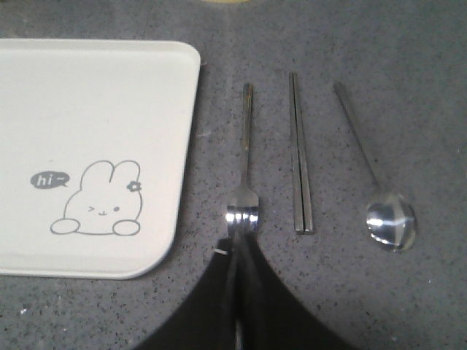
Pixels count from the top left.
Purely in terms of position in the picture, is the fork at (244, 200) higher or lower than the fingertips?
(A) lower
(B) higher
(B) higher
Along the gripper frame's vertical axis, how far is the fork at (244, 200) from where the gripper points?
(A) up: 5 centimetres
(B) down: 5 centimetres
(B) down: 5 centimetres
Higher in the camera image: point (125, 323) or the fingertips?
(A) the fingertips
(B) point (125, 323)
(A) the fingertips
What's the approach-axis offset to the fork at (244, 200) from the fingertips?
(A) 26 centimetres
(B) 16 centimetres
(B) 16 centimetres
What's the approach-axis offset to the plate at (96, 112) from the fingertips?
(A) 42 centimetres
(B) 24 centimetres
(B) 24 centimetres
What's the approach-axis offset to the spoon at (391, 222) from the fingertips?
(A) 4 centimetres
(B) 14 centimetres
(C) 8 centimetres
(B) 14 centimetres
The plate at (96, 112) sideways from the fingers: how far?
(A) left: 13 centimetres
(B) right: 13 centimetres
(A) left: 13 centimetres
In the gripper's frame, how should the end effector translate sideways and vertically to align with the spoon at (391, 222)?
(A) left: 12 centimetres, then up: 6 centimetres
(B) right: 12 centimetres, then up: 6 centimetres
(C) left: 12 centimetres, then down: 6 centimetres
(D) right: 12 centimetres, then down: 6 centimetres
(D) right: 12 centimetres, then down: 6 centimetres
